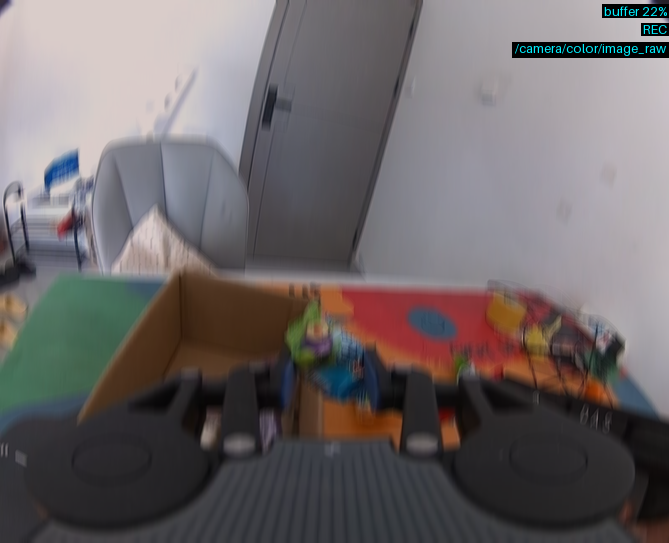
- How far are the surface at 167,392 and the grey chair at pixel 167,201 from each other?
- The distance of the surface at 167,392 from the grey chair at pixel 167,201 is about 0.85 m.
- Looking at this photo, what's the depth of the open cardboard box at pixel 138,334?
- The distance between the lens and the open cardboard box at pixel 138,334 is 0.22 m.
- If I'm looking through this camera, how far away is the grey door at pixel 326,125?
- The depth of the grey door at pixel 326,125 is 1.73 m.
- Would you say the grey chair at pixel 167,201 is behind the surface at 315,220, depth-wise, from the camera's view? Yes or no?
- No
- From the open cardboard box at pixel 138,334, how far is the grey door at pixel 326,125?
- A string stretched from the open cardboard box at pixel 138,334 to the grey door at pixel 326,125 would measure 1.80 m.
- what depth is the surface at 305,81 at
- The distance between the camera and the surface at 305,81 comes out to 1.54 m.
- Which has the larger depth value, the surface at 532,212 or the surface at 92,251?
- Given the surface at 532,212 and the surface at 92,251, the farther one from the lens is the surface at 92,251.
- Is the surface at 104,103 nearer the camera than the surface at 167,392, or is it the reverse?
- Comparing the surface at 104,103 and the surface at 167,392, the smaller distance from the camera belongs to the surface at 167,392.
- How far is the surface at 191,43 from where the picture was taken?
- The range from the camera to the surface at 191,43 is 1.23 m.
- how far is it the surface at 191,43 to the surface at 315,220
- Going straight from the surface at 191,43 to the surface at 315,220 covers 1.40 m.
